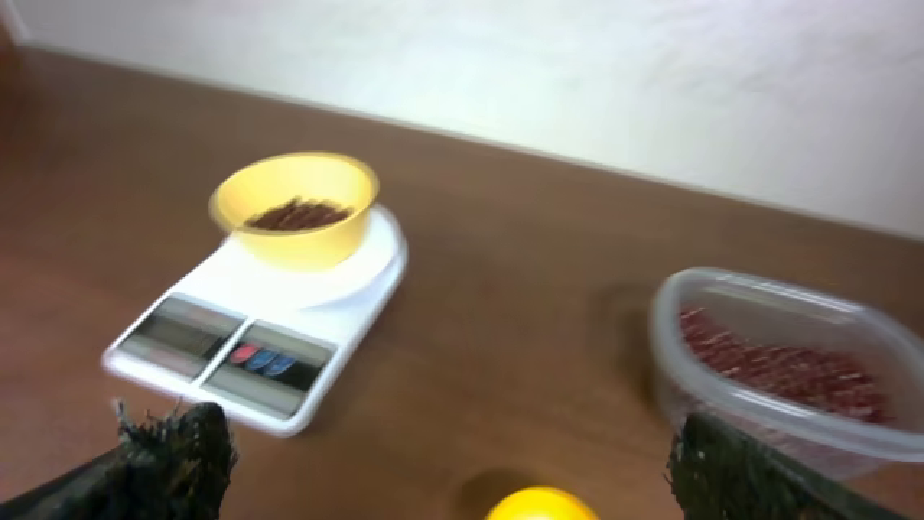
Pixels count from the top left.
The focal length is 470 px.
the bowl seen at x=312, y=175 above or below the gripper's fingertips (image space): above
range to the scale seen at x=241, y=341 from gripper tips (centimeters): 27.6
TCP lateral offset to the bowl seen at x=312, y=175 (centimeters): left by 13.0
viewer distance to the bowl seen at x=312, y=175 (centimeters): 41.1
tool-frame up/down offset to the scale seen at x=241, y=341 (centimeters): down by 11.6
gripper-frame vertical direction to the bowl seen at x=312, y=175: down
